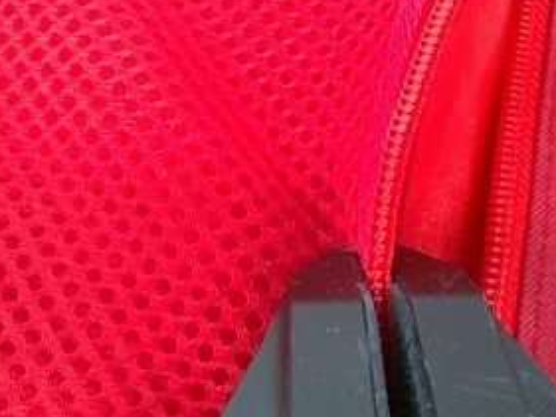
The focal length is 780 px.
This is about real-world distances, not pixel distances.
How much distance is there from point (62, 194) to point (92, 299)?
0.059ft

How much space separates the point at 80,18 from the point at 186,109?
27 mm

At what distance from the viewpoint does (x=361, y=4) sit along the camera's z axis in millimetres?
126

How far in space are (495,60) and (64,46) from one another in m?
0.07

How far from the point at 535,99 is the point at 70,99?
0.233 feet

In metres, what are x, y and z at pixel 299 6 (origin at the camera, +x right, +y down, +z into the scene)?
(0.004, -0.033, 0.128)

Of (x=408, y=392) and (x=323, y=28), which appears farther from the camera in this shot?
(x=323, y=28)

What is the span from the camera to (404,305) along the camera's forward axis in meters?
0.08

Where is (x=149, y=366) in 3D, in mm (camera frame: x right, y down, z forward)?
(-17, 21, 102)

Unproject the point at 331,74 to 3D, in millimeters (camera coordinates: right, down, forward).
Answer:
(8, -21, 121)

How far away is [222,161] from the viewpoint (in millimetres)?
114

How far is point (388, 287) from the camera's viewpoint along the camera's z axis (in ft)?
0.27

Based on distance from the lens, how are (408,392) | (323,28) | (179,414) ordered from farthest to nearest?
(323,28), (179,414), (408,392)

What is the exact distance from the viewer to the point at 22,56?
0.420 ft

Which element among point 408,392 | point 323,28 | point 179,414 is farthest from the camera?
point 323,28

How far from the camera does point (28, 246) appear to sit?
112 millimetres

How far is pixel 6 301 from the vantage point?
0.353 feet

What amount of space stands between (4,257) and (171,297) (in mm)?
26

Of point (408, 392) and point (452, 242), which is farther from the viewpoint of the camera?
point (452, 242)

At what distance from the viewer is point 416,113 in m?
0.10

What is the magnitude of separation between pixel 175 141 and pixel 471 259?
0.05 m

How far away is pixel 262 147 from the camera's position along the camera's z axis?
11.5cm
